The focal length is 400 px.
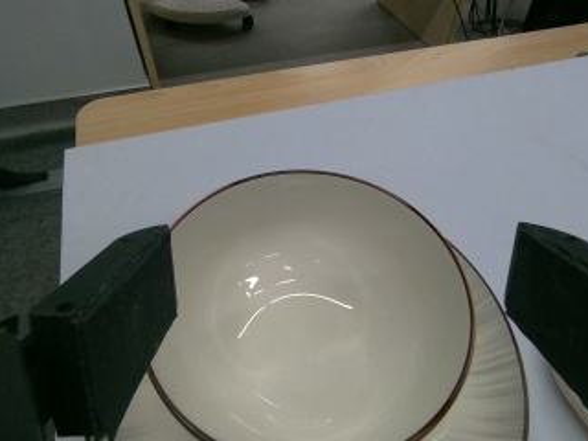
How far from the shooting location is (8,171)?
1.095 meters

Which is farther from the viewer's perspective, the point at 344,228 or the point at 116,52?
the point at 116,52

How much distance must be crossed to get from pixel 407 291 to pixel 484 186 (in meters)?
0.119

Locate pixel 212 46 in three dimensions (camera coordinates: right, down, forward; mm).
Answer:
(-304, -646, 1484)

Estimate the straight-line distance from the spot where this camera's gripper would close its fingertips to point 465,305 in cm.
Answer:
10.3

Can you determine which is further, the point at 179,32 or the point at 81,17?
the point at 179,32

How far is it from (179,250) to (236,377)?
0.070 m

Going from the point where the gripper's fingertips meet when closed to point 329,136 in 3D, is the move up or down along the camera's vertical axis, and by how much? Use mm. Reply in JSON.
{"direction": "up", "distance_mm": 72}

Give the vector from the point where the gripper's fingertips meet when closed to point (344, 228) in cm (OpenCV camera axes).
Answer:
(1.8, -0.3, 11.5)

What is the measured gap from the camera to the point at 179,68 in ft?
4.565

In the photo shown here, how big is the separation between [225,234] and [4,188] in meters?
1.201

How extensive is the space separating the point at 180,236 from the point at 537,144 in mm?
279

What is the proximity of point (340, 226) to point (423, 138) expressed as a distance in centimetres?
12.8

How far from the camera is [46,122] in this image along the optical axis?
123.8 centimetres

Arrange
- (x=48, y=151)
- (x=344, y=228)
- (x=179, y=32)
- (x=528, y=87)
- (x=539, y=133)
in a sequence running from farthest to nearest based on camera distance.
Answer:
1. (x=179, y=32)
2. (x=48, y=151)
3. (x=528, y=87)
4. (x=539, y=133)
5. (x=344, y=228)

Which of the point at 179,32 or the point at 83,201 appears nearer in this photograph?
the point at 83,201

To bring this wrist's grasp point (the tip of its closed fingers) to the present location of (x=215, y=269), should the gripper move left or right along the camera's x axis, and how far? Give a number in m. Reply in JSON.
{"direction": "left", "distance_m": 0.053}

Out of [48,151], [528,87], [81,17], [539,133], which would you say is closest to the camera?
[539,133]

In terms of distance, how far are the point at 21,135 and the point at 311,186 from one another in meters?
1.343

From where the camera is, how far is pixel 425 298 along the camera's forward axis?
200 mm

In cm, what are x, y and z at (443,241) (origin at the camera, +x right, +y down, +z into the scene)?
(7.7, 1.1, 20.5)

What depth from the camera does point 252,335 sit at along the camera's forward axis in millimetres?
202

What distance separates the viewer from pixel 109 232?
244mm

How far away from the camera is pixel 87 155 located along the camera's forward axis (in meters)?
0.288

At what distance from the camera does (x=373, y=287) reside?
0.215 m

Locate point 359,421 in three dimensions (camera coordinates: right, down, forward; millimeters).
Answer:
(29, 88, 173)

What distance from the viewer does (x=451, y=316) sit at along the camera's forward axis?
0.611 ft
